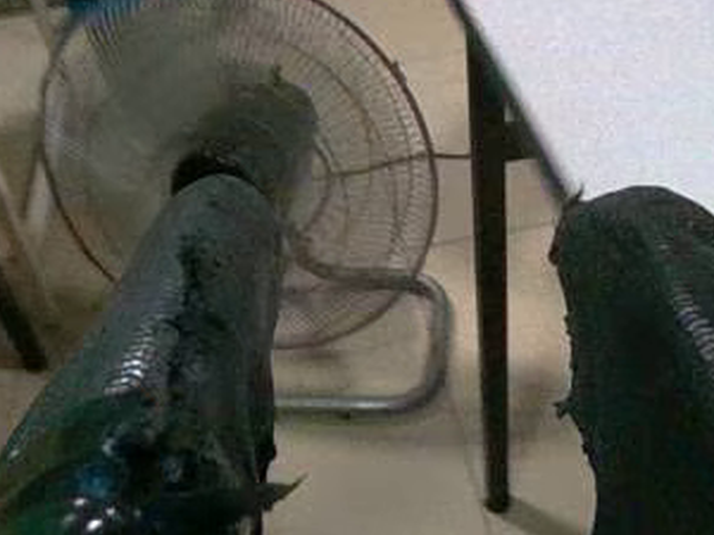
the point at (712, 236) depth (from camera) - 8 cm
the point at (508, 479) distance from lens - 94 cm
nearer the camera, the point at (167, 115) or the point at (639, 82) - the point at (639, 82)
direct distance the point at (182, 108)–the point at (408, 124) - 24 cm
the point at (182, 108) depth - 96 cm
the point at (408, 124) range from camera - 91 cm
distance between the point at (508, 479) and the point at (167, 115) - 49 cm
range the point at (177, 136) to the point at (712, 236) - 92 cm
